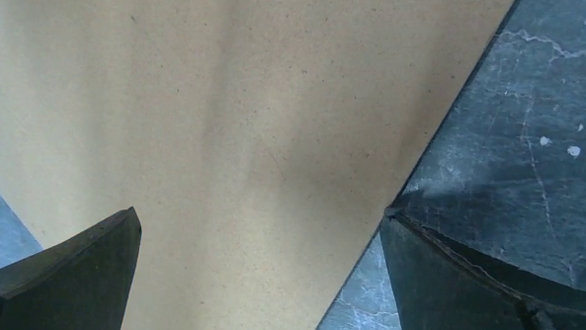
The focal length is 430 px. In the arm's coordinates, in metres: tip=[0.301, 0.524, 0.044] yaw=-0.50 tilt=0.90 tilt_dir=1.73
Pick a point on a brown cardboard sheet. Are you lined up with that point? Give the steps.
Brown cardboard sheet: pixel (232, 67)
Going straight down, the gripper lands at: (306, 198)
Error right in the picture ≈ -0.037 m
Error up in the picture ≈ 0.051 m
Picture right, in the arm's axes = (cos(yaw), sin(yaw)) = (cos(-0.50), sin(-0.50)) = (0.878, -0.479)
Picture up, in the arm's axes = (-sin(yaw), cos(yaw)) = (0.479, 0.878)
Move = error right × picture right + error up × picture up = -0.037 × (0.878, -0.479) + 0.051 × (0.479, 0.878) = (-0.008, 0.063) m
Target = tip + move = (0.301, 0.524) + (-0.008, 0.063) = (0.293, 0.587) m
Length of the move = √((-0.008)² + 0.063²) = 0.064 m
Lined up (within 0.02 m)? 0.064 ≥ 0.02, so no
